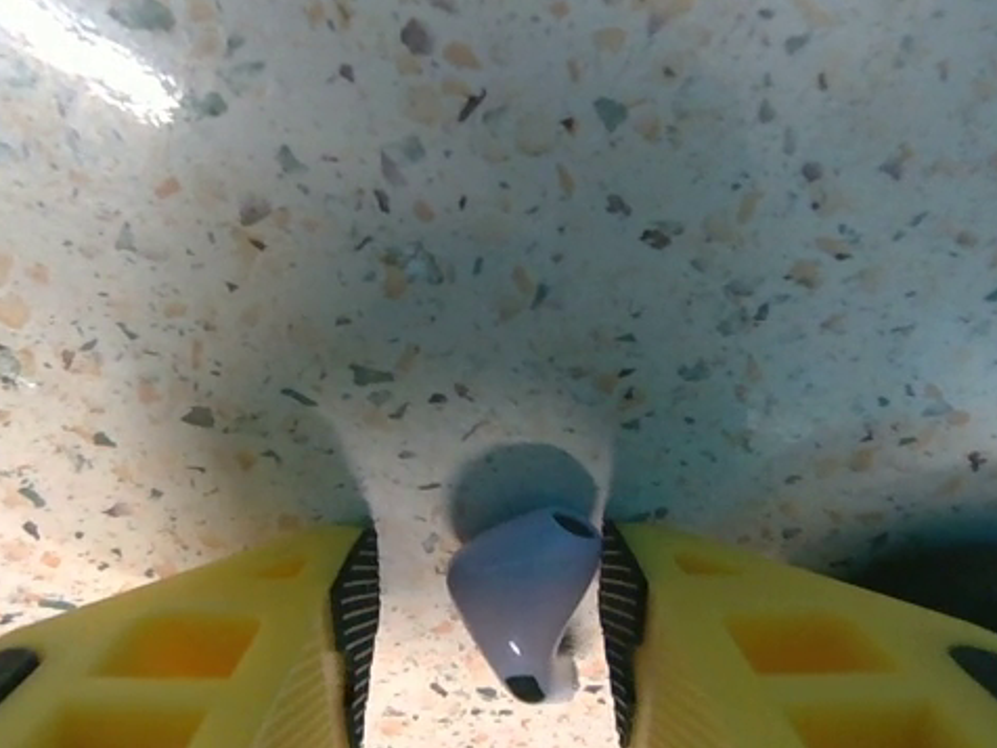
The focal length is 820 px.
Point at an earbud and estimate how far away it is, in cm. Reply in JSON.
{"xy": [520, 579], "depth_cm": 8.5}
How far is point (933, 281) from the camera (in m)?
0.075
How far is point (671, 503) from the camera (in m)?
0.089
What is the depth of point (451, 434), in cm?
8.3
